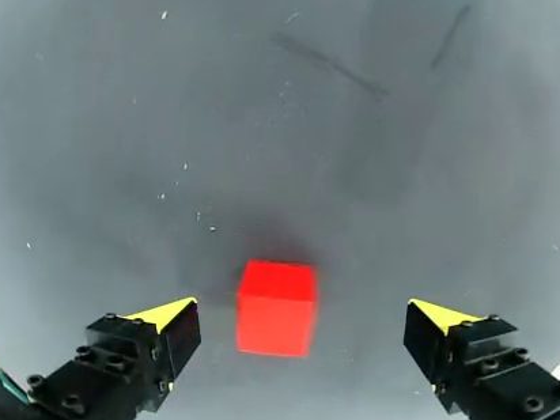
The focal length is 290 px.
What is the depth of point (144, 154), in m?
0.116
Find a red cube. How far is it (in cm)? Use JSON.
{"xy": [277, 295], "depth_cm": 10.4}
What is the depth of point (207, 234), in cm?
12.6
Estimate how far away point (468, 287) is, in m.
0.138
